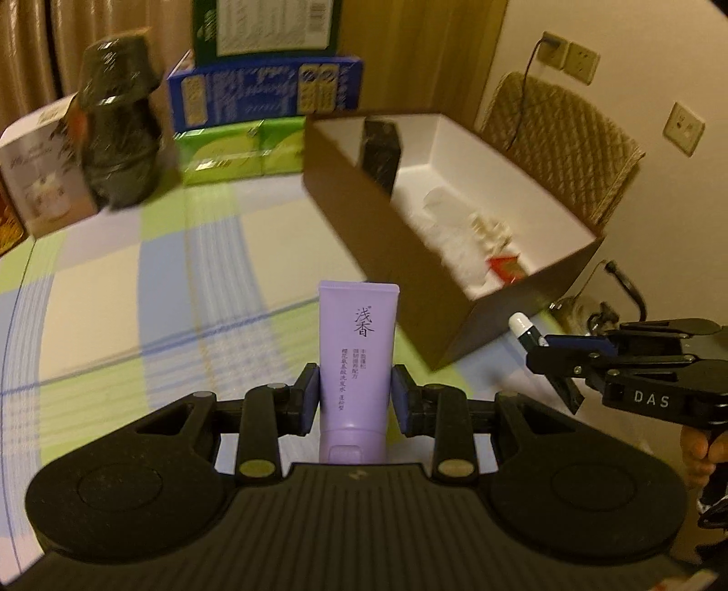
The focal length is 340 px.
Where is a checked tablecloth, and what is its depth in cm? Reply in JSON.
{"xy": [114, 296], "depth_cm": 31.9}
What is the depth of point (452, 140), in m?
0.491
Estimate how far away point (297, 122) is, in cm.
44.3
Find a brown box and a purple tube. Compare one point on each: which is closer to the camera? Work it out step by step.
Brown box: at (410, 255), depth ≈ 28.2 cm
Purple tube: at (356, 350), depth ≈ 12.9 cm
Compare the depths: 12.9 < 28.2
Closer to the camera: purple tube
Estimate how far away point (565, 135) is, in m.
0.623
